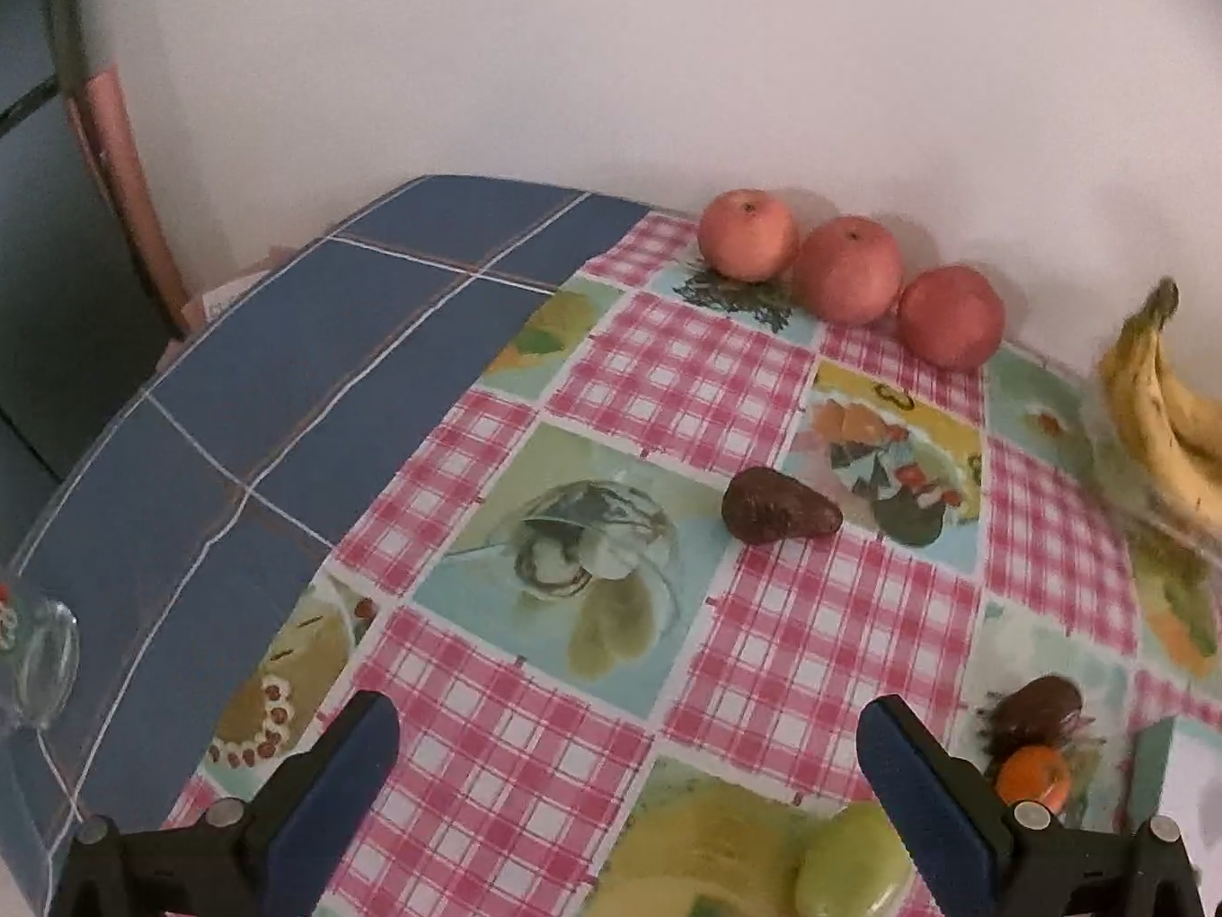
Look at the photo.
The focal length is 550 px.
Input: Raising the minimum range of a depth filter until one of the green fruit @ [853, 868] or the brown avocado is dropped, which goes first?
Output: the green fruit
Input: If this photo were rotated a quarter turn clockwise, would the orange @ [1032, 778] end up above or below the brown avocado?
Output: below
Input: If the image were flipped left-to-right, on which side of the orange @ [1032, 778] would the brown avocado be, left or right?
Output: right
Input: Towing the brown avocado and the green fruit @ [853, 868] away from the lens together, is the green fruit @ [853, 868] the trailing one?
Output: yes
